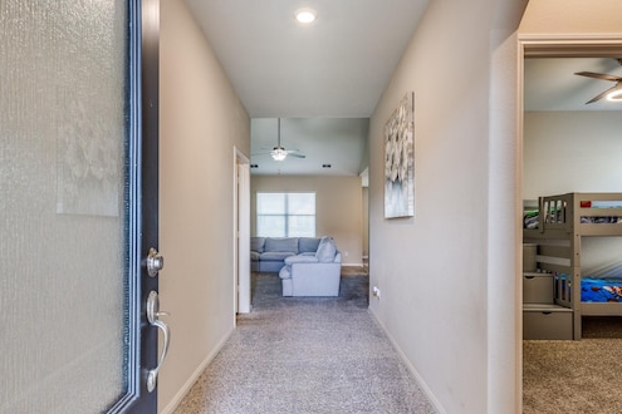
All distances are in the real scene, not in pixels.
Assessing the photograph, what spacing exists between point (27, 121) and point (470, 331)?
1.73 metres

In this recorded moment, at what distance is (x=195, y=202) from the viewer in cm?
259

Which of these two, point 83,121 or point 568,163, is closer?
point 83,121

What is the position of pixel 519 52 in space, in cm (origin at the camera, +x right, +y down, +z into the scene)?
(86, -64, 156)

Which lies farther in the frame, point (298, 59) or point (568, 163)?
point (568, 163)

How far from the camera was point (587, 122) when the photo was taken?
509cm

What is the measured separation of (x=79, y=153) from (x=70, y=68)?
163 mm

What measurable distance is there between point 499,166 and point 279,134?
6122 millimetres

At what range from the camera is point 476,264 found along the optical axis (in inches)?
62.9

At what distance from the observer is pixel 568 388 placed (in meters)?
2.40

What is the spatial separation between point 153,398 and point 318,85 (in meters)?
3.36

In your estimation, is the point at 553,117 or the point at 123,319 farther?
the point at 553,117

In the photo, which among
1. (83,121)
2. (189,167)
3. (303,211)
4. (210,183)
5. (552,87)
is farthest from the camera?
(303,211)

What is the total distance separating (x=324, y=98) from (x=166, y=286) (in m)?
2.88

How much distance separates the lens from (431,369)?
218 centimetres

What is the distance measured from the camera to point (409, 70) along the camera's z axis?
9.46 feet

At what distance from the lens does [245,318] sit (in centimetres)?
428

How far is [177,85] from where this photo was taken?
2277 millimetres

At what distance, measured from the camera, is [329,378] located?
8.29ft

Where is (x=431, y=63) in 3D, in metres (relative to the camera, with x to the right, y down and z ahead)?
(0.75, -0.89, 2.33)

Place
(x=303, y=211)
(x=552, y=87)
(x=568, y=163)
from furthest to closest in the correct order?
(x=303, y=211) → (x=568, y=163) → (x=552, y=87)

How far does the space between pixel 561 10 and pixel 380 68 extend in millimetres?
1848

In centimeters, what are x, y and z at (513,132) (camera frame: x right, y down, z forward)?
(81, -30, 150)
